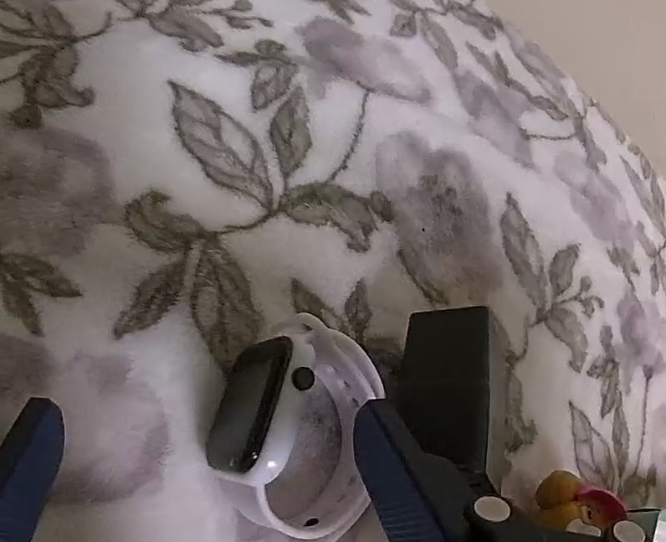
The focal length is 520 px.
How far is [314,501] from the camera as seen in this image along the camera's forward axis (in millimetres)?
143

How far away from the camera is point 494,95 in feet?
0.857

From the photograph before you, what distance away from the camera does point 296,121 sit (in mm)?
191

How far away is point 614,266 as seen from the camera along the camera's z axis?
10.25 inches

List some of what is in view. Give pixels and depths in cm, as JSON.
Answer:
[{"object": "floral blanket", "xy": [6, 199], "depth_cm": 13.1}]

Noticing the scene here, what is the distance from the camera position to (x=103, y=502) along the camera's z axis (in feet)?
0.381

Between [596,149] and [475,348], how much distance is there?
227mm

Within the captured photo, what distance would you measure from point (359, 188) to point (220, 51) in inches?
3.03

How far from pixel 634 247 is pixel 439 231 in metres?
0.167

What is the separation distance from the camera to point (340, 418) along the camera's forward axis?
156mm

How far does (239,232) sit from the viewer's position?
16.3cm

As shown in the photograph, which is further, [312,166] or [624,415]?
[624,415]

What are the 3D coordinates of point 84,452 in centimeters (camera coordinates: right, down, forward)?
(-6.4, 4.9, 11.9)

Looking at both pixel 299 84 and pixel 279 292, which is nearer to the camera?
pixel 279 292

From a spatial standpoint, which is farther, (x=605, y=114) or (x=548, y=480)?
(x=605, y=114)

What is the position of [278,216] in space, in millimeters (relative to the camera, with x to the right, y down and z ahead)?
(-18, -18, 172)

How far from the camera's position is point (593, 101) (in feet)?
1.081

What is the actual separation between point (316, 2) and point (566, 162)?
162mm
